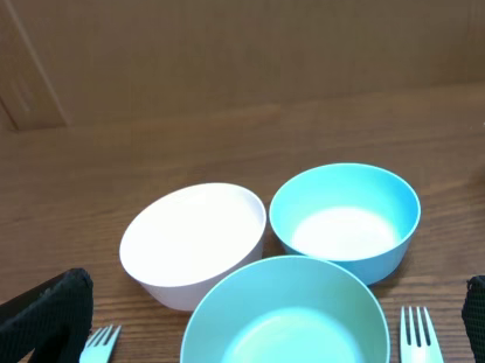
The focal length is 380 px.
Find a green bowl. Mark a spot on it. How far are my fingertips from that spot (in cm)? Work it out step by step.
Where the fingertips would meet: at (277, 288), depth ≈ 9.5 cm
Green bowl: at (292, 311), depth ≈ 27.3 cm
Ahead = object depth - fingertip depth = 27.3 - 9.5 = 17.8 cm
Right of the fingertips ≈ 0.9 cm
Down from the fingertips ≈ 7.9 cm
Total distance = √(ahead² + right² + down²) = √(17.8² + 0.9² + 7.9²) = 19.5 cm
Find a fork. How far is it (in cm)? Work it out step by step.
Position in the image: (418, 344)
Edges: (400, 334), (435, 334)
Apparent size = 435 - 400 = 35 px
Real size ≈ 2.2 cm
Depth = focal length × real size / apparent size = 380 × 2.2 / 35 = 23.9 cm
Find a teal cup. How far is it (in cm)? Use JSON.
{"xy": [346, 206], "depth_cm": 37.0}
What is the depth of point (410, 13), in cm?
53.3
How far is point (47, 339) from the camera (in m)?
0.078
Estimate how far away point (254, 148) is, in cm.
50.3
